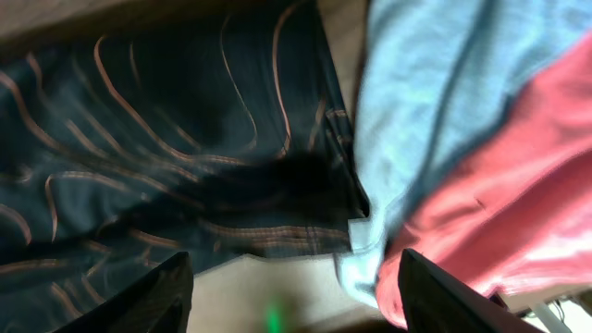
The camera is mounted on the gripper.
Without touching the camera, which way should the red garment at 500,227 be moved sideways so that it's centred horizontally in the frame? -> left
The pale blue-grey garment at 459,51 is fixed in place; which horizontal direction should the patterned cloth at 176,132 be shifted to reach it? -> right
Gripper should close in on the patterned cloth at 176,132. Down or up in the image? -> up
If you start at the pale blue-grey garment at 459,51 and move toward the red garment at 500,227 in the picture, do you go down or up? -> down
